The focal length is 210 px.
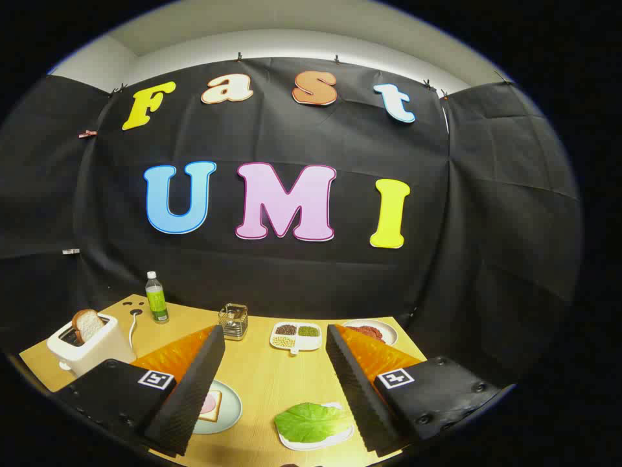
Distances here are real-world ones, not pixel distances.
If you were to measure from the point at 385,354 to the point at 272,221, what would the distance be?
0.667 metres

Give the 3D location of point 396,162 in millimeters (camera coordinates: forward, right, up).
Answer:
(782, 362, 333)

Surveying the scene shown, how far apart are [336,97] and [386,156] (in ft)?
1.192

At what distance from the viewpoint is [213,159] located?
68.9cm

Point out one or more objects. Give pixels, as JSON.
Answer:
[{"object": "open bread", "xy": [210, 407]}, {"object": "white tray", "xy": [335, 440]}, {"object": "toaster", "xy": [87, 349]}]

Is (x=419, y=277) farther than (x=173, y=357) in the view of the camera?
Yes

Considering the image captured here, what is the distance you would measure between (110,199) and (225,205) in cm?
61.9

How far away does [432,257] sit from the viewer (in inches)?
33.53

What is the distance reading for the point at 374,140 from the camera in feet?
2.510

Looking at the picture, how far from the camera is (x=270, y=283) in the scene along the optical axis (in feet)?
2.466

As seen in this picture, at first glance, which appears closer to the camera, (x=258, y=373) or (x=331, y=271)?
(x=258, y=373)

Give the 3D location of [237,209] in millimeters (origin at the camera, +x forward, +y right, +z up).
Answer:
(712, -257, 101)

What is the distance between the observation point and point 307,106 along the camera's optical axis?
72.0 centimetres

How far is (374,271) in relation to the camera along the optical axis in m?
0.805

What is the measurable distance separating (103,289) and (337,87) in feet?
5.176

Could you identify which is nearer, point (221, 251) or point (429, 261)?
point (221, 251)

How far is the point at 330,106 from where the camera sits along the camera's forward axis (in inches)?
28.87

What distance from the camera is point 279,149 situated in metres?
0.713
